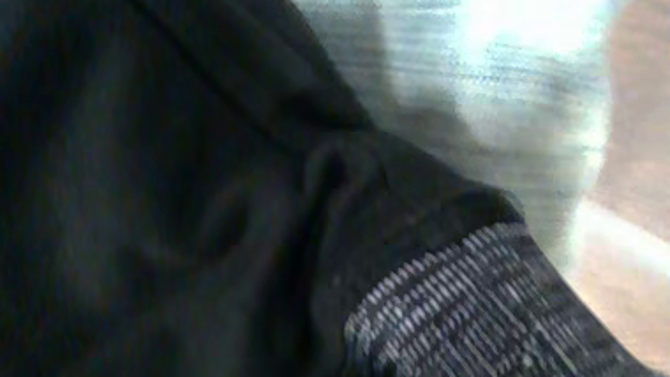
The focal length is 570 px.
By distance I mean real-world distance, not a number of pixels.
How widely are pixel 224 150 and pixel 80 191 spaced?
0.123 ft

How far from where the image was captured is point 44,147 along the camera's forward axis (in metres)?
0.140

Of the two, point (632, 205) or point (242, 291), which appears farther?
point (632, 205)

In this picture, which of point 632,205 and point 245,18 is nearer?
point 245,18

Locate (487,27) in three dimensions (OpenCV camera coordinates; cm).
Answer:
(3.6, -3.8, 14.0)

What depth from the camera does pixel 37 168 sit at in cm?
14.1

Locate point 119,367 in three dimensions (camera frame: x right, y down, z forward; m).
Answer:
(-0.055, 0.046, 0.143)

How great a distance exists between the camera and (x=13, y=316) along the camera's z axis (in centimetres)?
14.2

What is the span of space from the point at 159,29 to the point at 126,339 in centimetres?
7.8

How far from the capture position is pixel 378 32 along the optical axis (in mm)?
144

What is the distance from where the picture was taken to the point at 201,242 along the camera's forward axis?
14.3cm

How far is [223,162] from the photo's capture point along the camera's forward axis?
0.467 feet

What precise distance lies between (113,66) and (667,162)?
0.494ft

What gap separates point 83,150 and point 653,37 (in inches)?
5.92

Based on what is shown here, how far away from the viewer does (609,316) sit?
168 mm

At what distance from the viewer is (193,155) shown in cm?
14.3

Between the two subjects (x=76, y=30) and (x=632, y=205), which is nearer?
(x=76, y=30)

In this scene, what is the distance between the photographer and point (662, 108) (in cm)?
15.9

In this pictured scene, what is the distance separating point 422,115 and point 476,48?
20mm

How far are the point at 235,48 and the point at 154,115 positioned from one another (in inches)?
1.02

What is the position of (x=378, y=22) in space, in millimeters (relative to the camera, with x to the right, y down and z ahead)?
(11, -41, 143)
